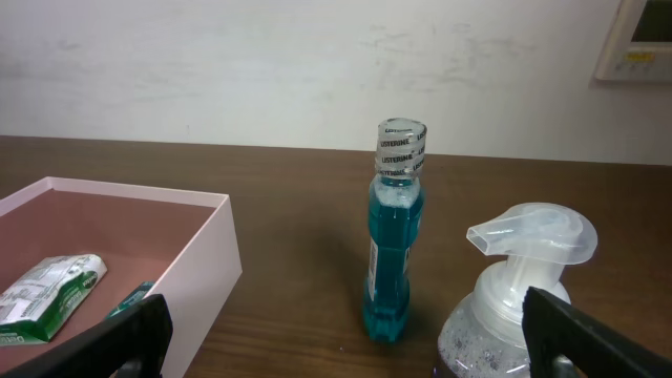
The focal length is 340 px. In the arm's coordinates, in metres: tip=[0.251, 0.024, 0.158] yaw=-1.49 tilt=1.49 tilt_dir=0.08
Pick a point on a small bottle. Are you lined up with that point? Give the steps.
Small bottle: at (540, 232)
Where the gripper would land, going straight down: below the picture
Gap right in the picture ≈ 0.085 m
Gap up in the picture ≈ 0.047 m
Picture right, in the arm's axes = (cos(yaw), sin(yaw)) = (cos(-1.49), sin(-1.49)) = (0.081, -0.997)
Picture up, in the arm's axes = (-sin(yaw), cos(yaw)) = (0.997, 0.081)
Move = gap right * picture right + gap up * picture up = 0.085 * (0.081, -0.997) + 0.047 * (0.997, 0.081) = (0.054, -0.081) m
Goal = tip + move = (0.251, 0.024) + (0.054, -0.081) = (0.305, -0.057) m
Distance to move = sqrt(0.054^2 + (-0.081)^2) = 0.097 m
Lined up (within 0.02 m)? 0.097 >= 0.02, so no
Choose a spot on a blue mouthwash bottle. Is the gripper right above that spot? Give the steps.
Blue mouthwash bottle: at (395, 190)
Where the gripper would land, going straight down: below the picture
Gap right in the picture ≈ 0.039 m
Gap up in the picture ≈ 0.123 m
Picture right, in the arm's axes = (cos(yaw), sin(yaw)) = (cos(-1.49), sin(-1.49)) = (0.081, -0.997)
Picture up, in the arm's axes = (-sin(yaw), cos(yaw)) = (0.997, 0.081)
Move = gap right * picture right + gap up * picture up = 0.039 * (0.081, -0.997) + 0.123 * (0.997, 0.081) = (0.126, -0.029) m
Goal = tip + move = (0.251, 0.024) + (0.126, -0.029) = (0.377, -0.005) m
Distance to move = sqrt(0.126^2 + (-0.029)^2) = 0.129 m
Lined up (within 0.02 m)? 0.129 >= 0.02, so no
